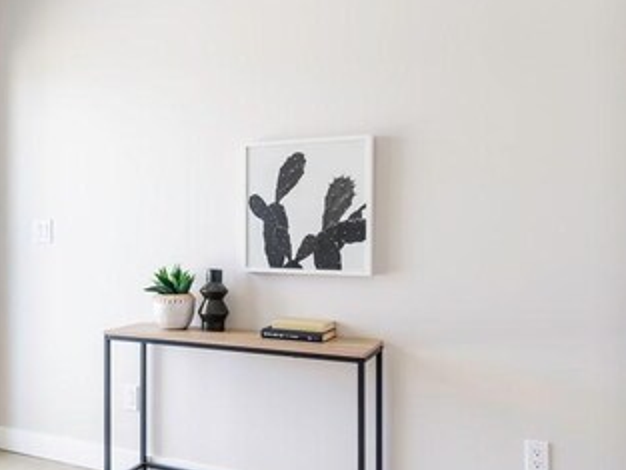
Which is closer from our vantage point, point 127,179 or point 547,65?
point 547,65

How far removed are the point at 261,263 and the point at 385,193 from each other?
569mm

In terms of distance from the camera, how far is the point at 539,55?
2.46 m

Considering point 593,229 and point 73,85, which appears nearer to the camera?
point 593,229

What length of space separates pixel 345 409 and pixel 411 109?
1.18m

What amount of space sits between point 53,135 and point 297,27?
1.33 meters

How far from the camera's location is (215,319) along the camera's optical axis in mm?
2686

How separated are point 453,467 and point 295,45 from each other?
1.74 meters

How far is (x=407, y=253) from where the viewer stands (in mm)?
2596

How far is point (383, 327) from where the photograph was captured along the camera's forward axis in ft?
8.60

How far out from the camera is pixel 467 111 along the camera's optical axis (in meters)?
2.53

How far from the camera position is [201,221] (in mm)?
2884

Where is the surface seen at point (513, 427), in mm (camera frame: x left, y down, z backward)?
(-683, 679, -2460)

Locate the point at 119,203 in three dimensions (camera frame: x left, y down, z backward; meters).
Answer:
(0.92, -0.15, -3.03)

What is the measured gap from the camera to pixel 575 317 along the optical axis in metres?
2.40

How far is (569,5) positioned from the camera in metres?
2.44

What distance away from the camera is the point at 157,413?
9.66 ft

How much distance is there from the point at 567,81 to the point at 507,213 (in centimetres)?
47

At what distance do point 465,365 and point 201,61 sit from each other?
1.65m

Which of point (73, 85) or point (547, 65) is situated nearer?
point (547, 65)

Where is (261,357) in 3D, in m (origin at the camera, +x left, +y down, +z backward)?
(0.23, 0.52, -2.78)
